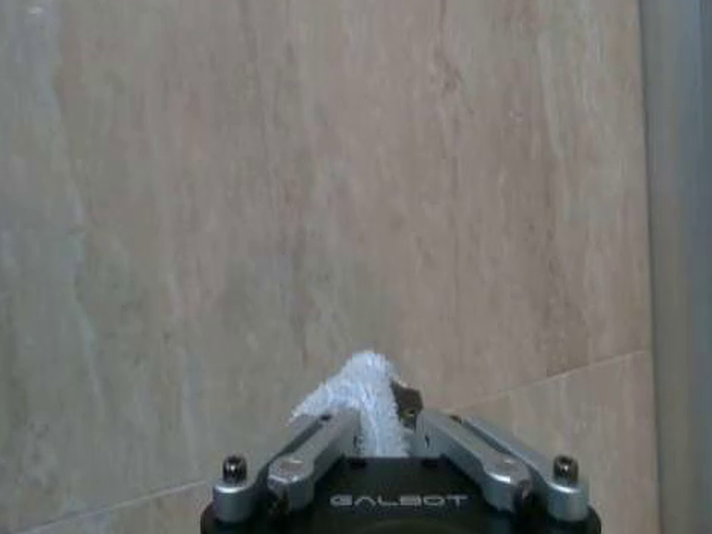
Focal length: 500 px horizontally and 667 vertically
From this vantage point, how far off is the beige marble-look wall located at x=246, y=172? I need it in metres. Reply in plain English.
The distance from the camera to the beige marble-look wall located at x=246, y=172 is 0.256 m.
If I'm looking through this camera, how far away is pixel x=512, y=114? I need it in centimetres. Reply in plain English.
Relative to the camera, pixel x=512, y=114 sits at a depth of 28.2 cm.
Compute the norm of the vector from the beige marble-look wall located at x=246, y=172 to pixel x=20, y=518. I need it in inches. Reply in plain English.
The Euclidean distance from the beige marble-look wall located at x=246, y=172 to pixel x=20, y=518 measures 6.8 in.
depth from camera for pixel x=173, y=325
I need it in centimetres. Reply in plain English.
The depth of pixel x=173, y=325 is 25.7 cm.
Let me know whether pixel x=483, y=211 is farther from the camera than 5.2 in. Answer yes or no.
yes
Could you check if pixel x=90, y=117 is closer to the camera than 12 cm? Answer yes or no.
no
